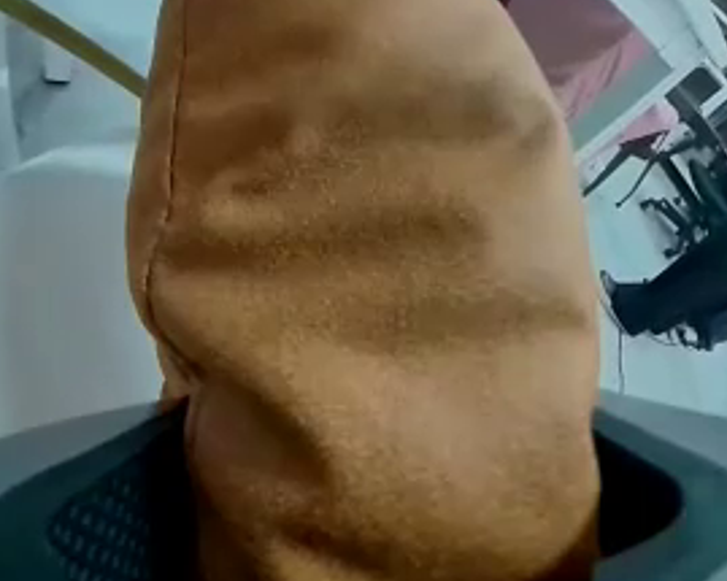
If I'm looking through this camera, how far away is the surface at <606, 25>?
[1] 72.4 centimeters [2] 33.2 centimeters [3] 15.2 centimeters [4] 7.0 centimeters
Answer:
[1] 72.4 centimeters
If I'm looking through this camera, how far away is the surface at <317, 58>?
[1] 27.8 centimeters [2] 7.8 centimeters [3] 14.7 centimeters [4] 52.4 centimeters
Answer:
[2] 7.8 centimeters
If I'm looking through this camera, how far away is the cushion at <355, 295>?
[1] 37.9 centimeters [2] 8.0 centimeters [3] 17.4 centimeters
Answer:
[2] 8.0 centimeters
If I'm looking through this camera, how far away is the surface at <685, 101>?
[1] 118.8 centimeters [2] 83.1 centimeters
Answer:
[1] 118.8 centimeters
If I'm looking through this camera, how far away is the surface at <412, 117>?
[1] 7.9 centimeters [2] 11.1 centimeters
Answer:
[1] 7.9 centimeters
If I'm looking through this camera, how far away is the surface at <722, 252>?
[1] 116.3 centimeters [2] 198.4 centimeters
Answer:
[1] 116.3 centimeters
